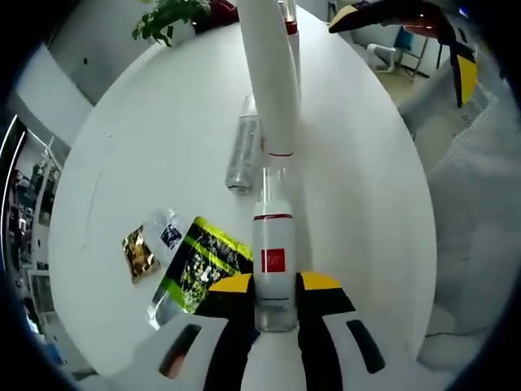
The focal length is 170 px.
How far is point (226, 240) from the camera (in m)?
0.161
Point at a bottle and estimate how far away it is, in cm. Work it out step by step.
Location: (273, 224)
Edge pixels: (253, 250), (295, 249)
Apparent size = √((295 - 253)² + (250 - 249)²) = 42 px
True size ≈ 2.7 cm
Depth = focal length · true size / apparent size = 170 · 2.7 / 42 = 10.9 cm
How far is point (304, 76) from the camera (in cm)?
23.2
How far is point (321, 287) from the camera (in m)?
0.082
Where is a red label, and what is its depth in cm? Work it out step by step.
Location: (272, 257)
Edge pixels: (261, 260), (284, 260)
Apparent size = 284 - 261 = 23 px
True size ≈ 1.4 cm
Depth = focal length · true size / apparent size = 170 · 1.4 / 23 = 10.3 cm
